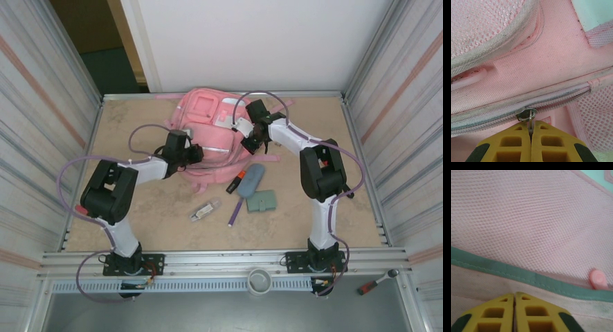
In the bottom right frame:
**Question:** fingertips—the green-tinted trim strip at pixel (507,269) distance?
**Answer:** 22 mm

